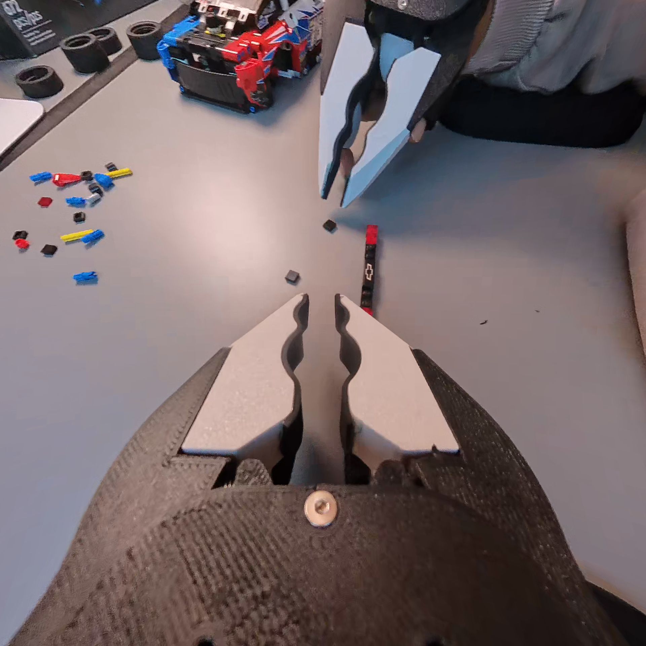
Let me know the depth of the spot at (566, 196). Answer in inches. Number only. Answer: 8.9
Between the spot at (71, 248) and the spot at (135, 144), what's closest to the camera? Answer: spot at (71, 248)
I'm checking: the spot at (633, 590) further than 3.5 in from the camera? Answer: Yes.
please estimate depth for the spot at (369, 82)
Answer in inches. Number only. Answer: 7.3
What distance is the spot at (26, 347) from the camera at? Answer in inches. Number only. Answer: 7.1
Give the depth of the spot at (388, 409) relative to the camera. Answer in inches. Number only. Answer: 2.9
